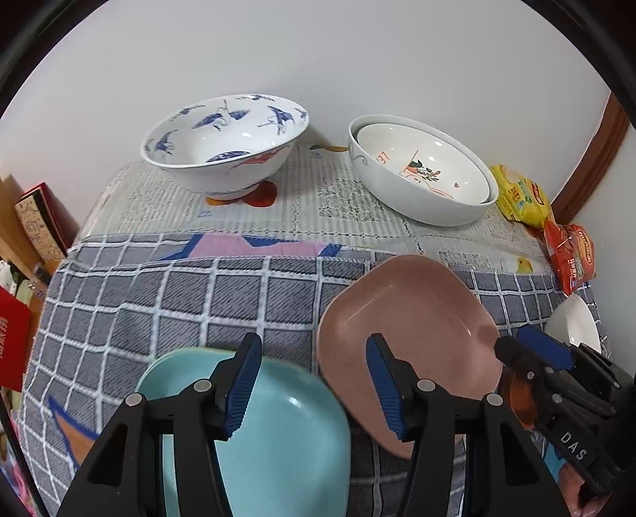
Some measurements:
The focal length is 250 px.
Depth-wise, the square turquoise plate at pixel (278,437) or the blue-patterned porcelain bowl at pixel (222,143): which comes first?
The square turquoise plate.
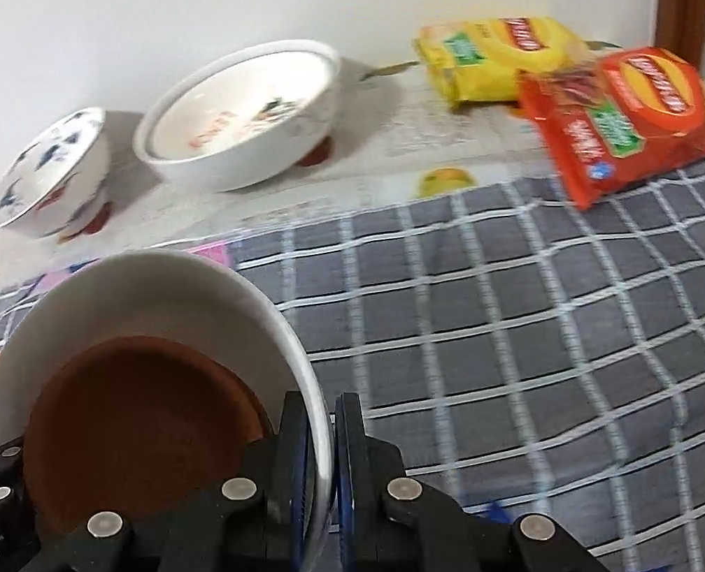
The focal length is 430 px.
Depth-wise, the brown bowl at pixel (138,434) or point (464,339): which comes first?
The brown bowl at pixel (138,434).
